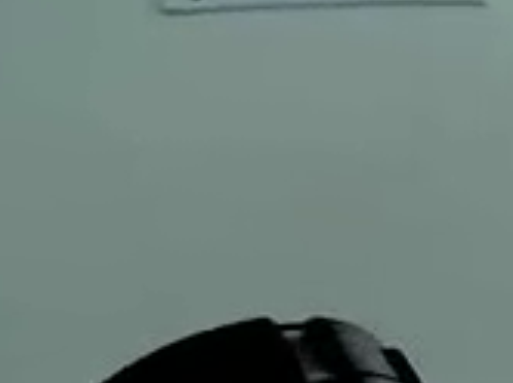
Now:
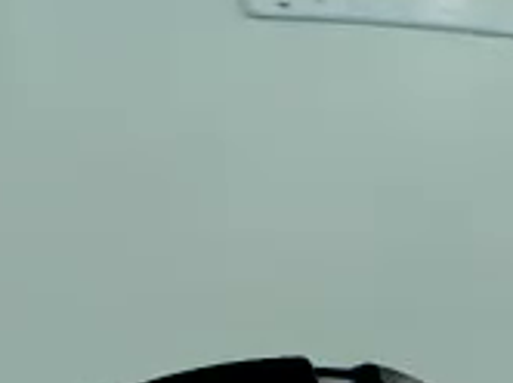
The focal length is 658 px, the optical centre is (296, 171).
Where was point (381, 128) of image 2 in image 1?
[310, 106]
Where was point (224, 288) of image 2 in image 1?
[190, 277]
